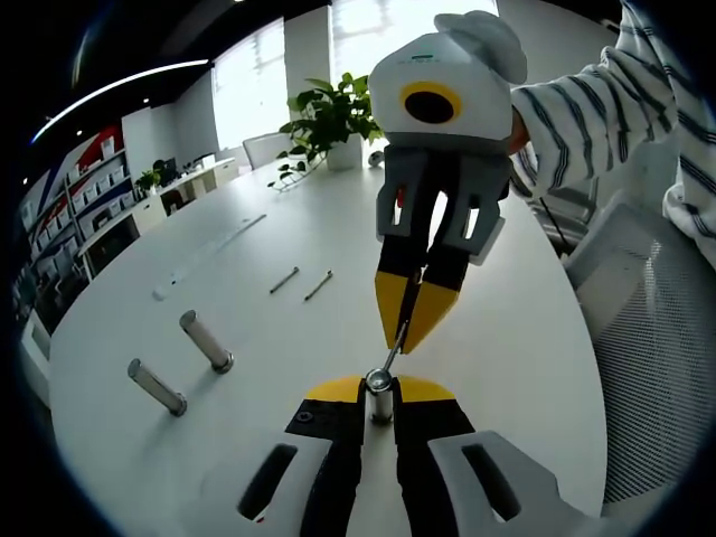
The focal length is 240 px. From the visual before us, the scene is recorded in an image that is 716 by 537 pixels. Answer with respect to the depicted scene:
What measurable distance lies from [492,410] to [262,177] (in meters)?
1.033

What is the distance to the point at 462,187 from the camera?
0.125m

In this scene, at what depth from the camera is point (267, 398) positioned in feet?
0.522

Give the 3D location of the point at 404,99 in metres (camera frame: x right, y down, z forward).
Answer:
(0.014, -0.083, 0.090)

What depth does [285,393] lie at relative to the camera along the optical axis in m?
0.165

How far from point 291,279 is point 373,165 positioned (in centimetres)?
63.5

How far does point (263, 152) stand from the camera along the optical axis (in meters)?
1.338

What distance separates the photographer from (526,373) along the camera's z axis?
16.2 centimetres

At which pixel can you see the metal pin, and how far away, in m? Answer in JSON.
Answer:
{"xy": [382, 394], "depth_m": 0.115}

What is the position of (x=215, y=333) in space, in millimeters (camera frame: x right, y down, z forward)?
(-177, 68, 213)

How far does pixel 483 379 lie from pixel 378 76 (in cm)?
21.7

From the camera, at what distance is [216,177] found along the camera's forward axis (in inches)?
92.22

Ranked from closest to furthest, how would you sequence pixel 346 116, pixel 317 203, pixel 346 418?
pixel 346 418, pixel 317 203, pixel 346 116

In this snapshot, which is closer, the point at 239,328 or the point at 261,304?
the point at 239,328

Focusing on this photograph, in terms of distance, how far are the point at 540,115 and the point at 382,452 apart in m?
0.284

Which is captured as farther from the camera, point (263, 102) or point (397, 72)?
point (263, 102)

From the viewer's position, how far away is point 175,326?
0.218 meters

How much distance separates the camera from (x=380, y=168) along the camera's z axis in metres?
0.756
